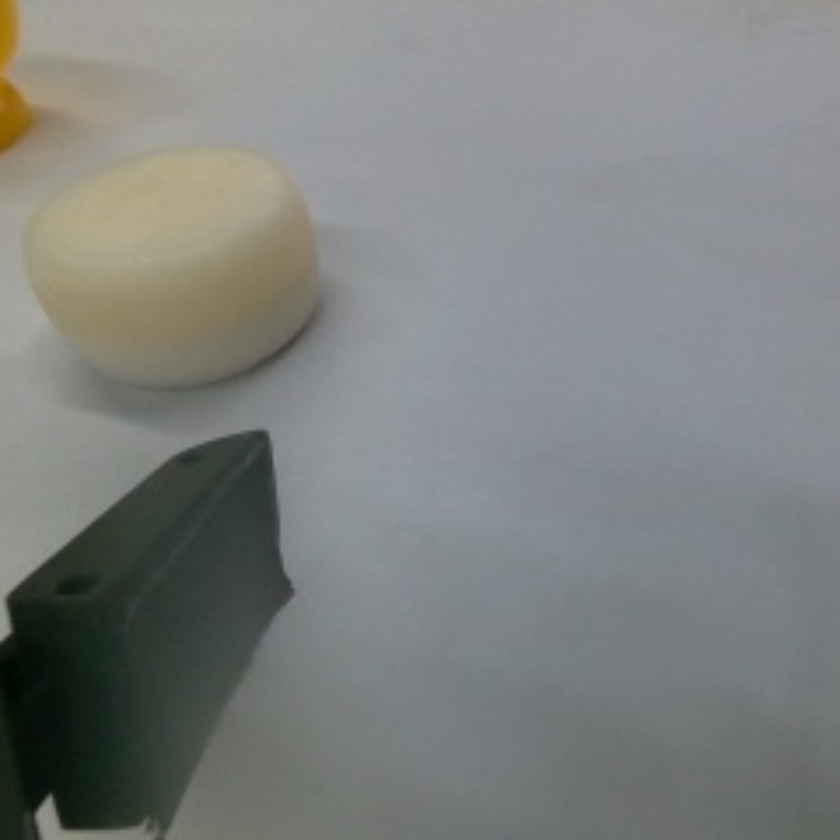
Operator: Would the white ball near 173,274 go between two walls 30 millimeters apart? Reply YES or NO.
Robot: NO.
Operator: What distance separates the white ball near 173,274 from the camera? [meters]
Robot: Somewhere near 0.165 meters.
